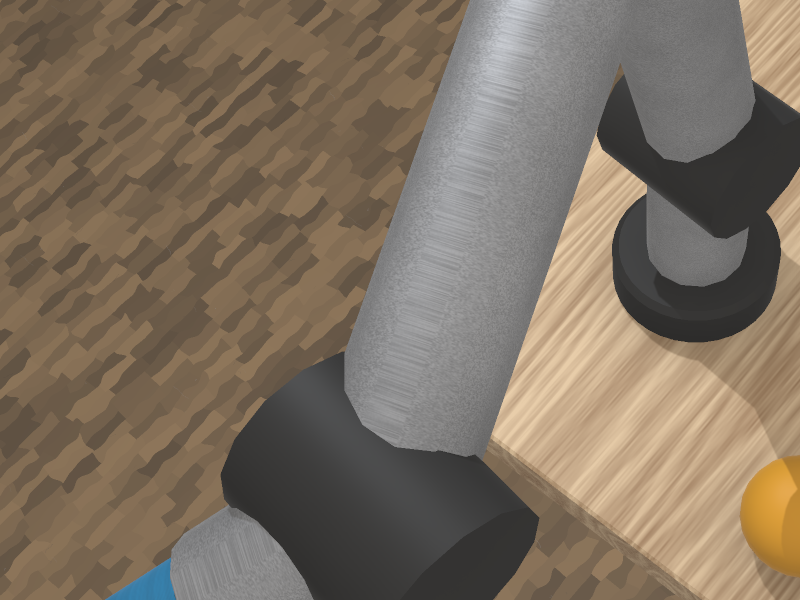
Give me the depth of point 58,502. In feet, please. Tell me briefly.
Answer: Around 5.7ft.
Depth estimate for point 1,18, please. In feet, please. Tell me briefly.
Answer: About 7.2ft from the camera.
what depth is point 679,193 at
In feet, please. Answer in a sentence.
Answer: That's 2.2ft.
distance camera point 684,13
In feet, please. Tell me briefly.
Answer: Somewhere near 1.8ft.
